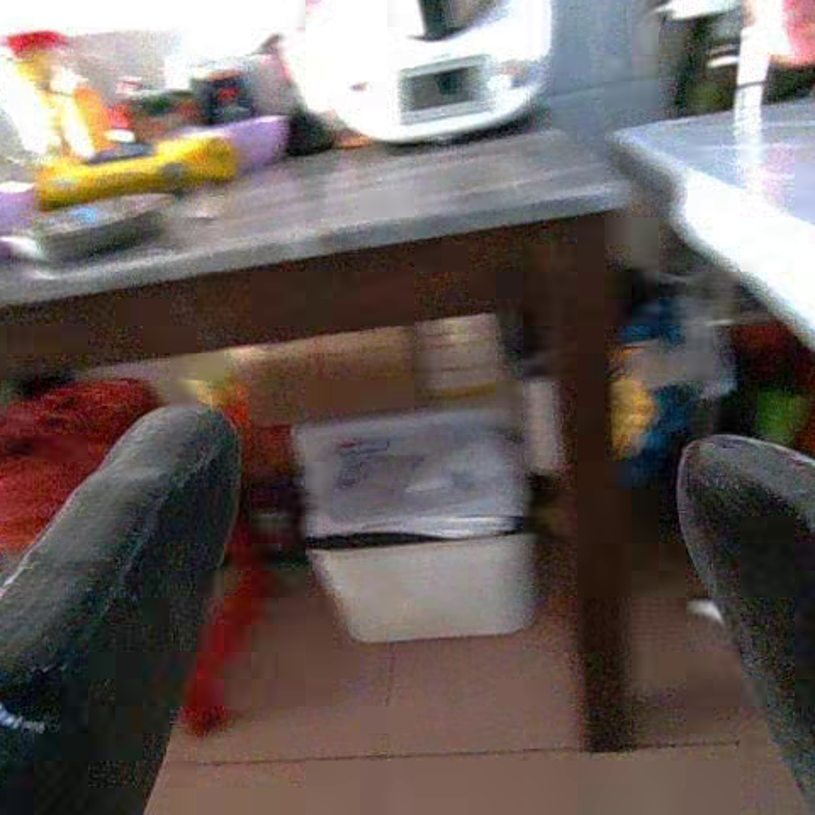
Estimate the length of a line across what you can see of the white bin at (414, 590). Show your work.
Actual span ≈ 29.6 cm
Edge pixels: (333, 597), (533, 582)
Span in pixels = √((533 − 333)² + (597 − 582)²) = 201 px
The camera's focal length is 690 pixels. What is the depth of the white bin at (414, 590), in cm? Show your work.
Distance = focal length × actual span / span in pixels = 690 × 29.6 / 201 = 101.6 cm
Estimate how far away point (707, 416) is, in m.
0.920
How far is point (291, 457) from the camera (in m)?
1.198
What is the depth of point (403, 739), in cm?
92.2
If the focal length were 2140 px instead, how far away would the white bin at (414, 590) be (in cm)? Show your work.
Distance = focal length × actual span / span in pixels = 2140 × 29.6 / 201 = 315.1 cm
